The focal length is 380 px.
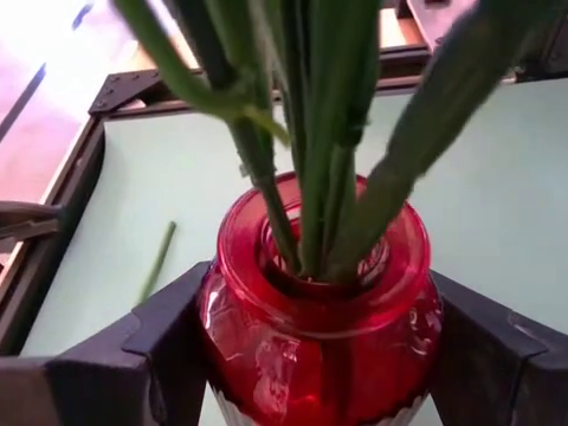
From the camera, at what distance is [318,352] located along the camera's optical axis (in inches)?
2.69

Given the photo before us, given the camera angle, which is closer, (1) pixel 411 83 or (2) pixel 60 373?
(2) pixel 60 373

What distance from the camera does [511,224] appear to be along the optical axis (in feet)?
0.741

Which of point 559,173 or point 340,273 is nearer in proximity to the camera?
point 340,273

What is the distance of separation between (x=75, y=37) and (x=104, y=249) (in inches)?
111.95

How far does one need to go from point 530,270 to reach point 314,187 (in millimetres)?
198

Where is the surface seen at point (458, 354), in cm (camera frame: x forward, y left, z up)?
(7.8, -3.5, -2.9)

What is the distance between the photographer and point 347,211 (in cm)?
6.5

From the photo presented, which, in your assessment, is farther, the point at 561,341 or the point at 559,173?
the point at 559,173

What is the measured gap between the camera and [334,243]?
0.224ft

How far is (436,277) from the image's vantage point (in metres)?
0.094

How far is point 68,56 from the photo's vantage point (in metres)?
2.347

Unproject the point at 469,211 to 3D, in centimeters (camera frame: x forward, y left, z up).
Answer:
(23.5, -11.3, 0.1)

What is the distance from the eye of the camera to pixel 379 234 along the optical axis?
0.067 m

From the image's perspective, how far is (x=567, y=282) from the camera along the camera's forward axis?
201mm

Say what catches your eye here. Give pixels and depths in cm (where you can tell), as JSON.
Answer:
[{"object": "loose green stem", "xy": [156, 263], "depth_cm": 23.9}, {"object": "red glass vase", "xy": [320, 297]}]

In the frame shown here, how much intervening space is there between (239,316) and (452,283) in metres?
0.051

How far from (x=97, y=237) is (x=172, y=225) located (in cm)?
5.3
